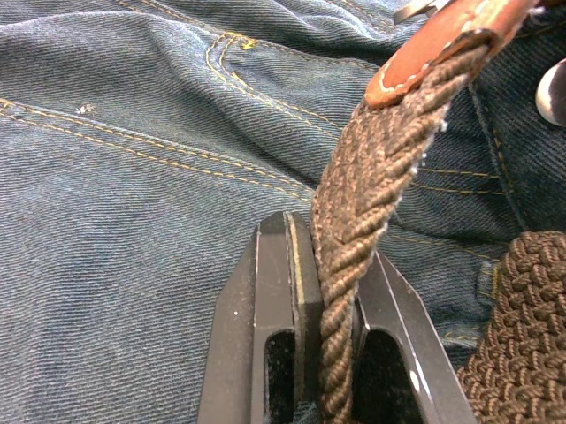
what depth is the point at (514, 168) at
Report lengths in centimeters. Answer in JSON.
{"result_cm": 9.0}
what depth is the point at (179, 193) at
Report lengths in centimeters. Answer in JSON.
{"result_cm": 10.6}
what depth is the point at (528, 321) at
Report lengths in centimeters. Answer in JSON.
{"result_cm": 7.7}
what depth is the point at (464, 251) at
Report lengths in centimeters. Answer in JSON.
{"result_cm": 9.9}
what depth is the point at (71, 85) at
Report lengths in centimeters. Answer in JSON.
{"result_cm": 11.9}
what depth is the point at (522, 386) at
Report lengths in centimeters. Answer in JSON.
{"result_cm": 7.3}
